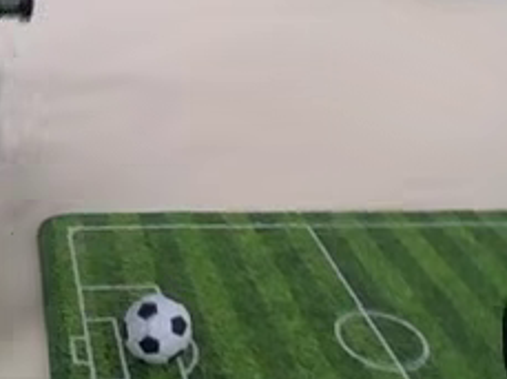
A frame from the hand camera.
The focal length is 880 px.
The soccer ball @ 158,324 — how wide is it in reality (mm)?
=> About 22 mm across.
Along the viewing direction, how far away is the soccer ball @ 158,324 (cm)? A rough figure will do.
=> Looks like 28 cm.
